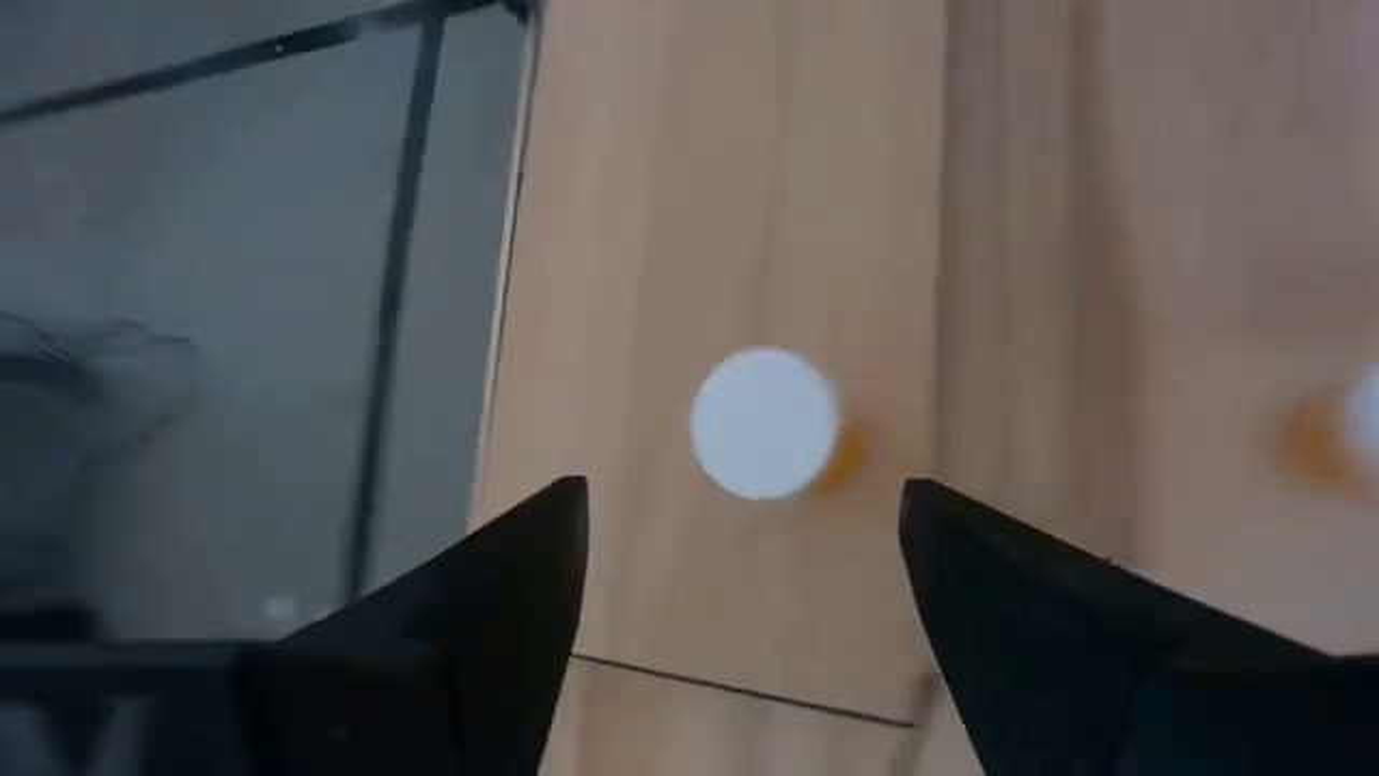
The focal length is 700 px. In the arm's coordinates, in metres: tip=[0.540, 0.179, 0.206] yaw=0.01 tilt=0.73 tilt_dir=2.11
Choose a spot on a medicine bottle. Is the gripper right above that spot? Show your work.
Medicine bottle: at (763, 423)
Spot straight below the gripper: (922, 559)
Offset right in the picture ≈ -0.028 m
Offset up in the picture ≈ 0.036 m
Picture right, in the arm's axes = (cos(yaw), sin(yaw)) = (cos(0.01), sin(0.01)) = (1.000, 0.010)
Picture up, in the arm's axes = (-sin(yaw), cos(yaw)) = (-0.010, 1.000)
Move = offset right × picture right + offset up × picture up = -0.028 × (1.000, 0.010) + 0.036 × (-0.010, 1.000) = (-0.028, 0.036) m
Target = tip + move = (0.540, 0.179) + (-0.028, 0.036) = (0.512, 0.215) m
Distance to move = √((-0.028)² + 0.036²) = 0.046 m
Lined up (within 0.02 m)? 0.046 ≥ 0.02, so no
